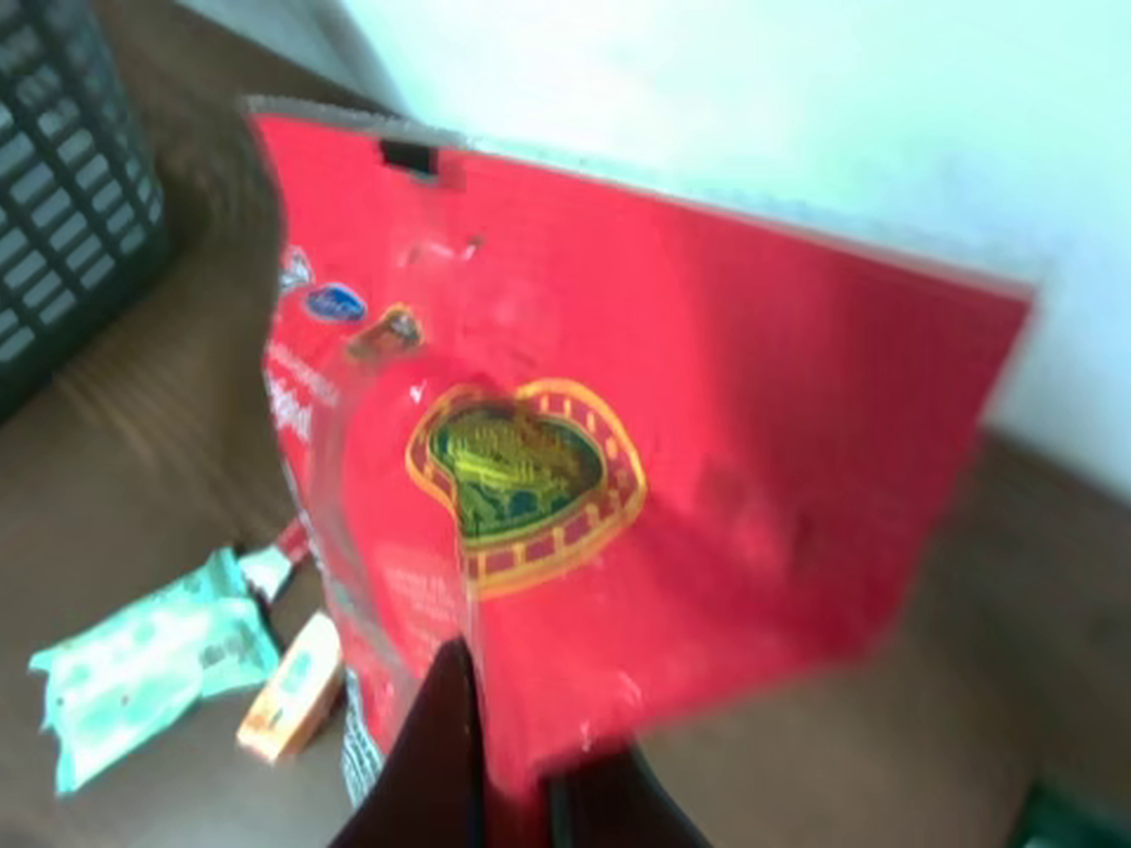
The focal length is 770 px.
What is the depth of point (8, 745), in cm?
44.4
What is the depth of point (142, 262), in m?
0.56
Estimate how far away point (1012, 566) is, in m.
0.47
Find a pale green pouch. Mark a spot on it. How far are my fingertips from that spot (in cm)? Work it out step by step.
Where the fingertips would meet: at (495, 701), depth ≈ 9.5 cm
Pale green pouch: at (182, 648), depth ≈ 43.8 cm
Ahead = object depth − fingertip depth = 43.8 − 9.5 = 34.3 cm
Right of the fingertips ≈ -18.1 cm
Down from the fingertips ≈ 9.7 cm
Straight-line distance = √(ahead² + right² + down²) = √(34.3² + (-18.1)² + 9.7²) = 40.0 cm
